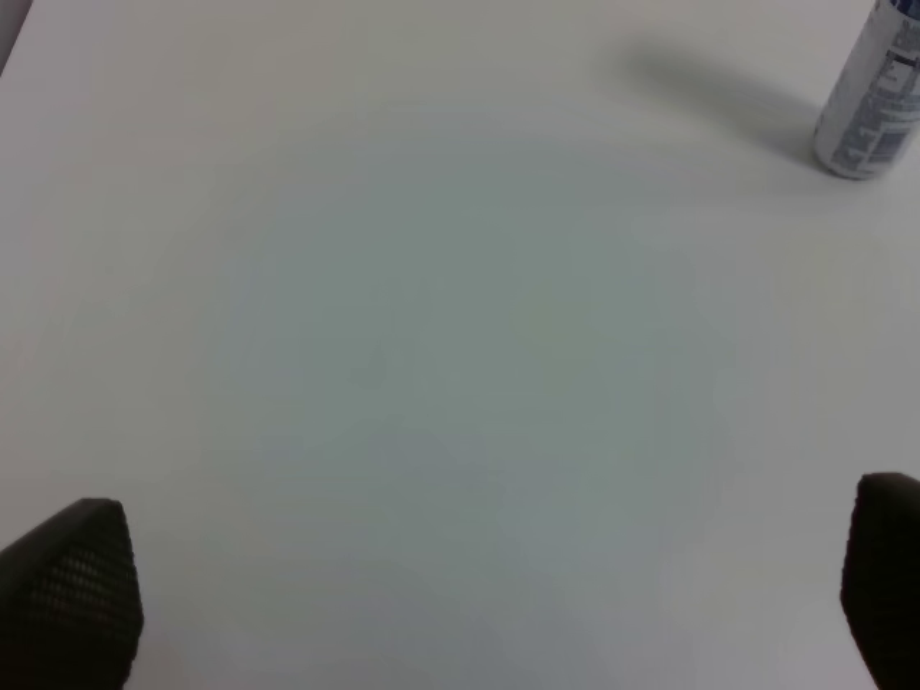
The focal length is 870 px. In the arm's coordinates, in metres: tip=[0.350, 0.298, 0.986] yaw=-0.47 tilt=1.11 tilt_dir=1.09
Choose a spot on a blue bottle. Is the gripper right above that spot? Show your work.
Blue bottle: at (873, 105)
Going straight down, the gripper lands: below the image
Error right in the image ≈ 0.210 m
Error up in the image ≈ 0.318 m
Image right, in the arm's axes = (cos(yaw), sin(yaw)) = (cos(-0.47), sin(-0.47)) = (0.892, -0.453)
Image up, in the arm's axes = (-sin(yaw), cos(yaw)) = (0.453, 0.892)
Move = error right × image right + error up × image up = 0.210 × (0.892, -0.453) + 0.318 × (0.453, 0.892) = (0.331, 0.189) m
Goal = tip + move = (0.350, 0.298) + (0.331, 0.189) = (0.681, 0.487) m
Distance to move = √(0.331² + 0.189²) = 0.381 m
Lined up (within 0.02 m)? 0.381 ≥ 0.02, so no
